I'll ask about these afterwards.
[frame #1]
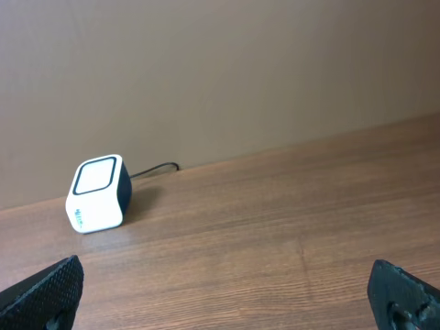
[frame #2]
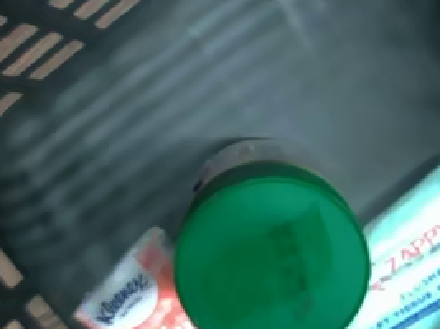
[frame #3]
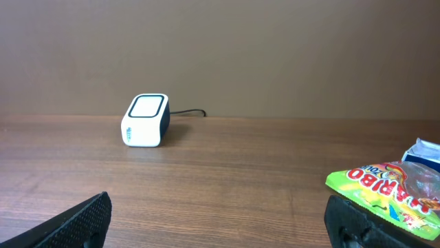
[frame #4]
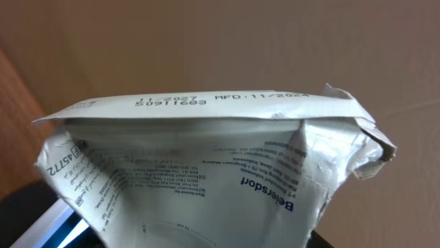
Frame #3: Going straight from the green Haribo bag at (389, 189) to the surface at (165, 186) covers 335 millimeters.
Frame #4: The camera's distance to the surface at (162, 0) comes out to 172 millimeters.
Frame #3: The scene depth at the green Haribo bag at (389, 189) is 304 millimeters.
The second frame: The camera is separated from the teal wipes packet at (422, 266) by 237 millimeters.
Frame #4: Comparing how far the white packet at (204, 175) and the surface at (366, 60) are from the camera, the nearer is the white packet at (204, 175).
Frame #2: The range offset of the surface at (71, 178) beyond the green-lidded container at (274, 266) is 90 millimeters.
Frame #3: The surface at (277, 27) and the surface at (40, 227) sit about 562 millimeters from each other.
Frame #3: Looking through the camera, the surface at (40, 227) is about 64 millimeters away.
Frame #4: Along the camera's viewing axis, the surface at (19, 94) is 196 millimeters out.
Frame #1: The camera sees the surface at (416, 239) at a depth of 324 millimeters.
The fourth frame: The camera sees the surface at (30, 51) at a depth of 189 millimeters.
